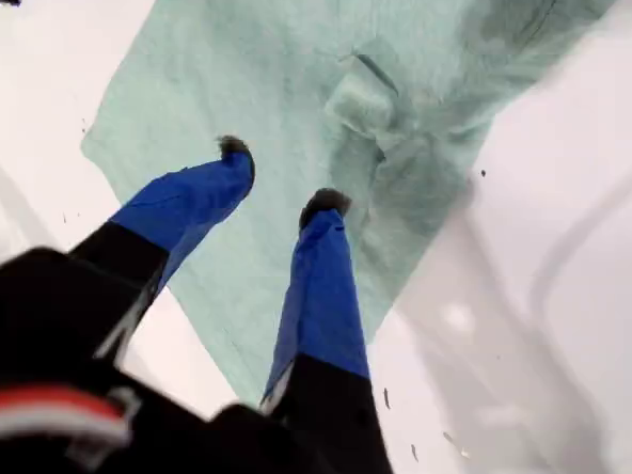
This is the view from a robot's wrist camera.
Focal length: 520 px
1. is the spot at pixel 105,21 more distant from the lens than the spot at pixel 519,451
yep
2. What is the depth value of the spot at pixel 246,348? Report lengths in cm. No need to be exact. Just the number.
34
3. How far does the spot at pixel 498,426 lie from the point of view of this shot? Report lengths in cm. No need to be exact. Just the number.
27
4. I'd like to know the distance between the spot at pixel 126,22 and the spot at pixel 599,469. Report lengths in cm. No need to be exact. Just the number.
35
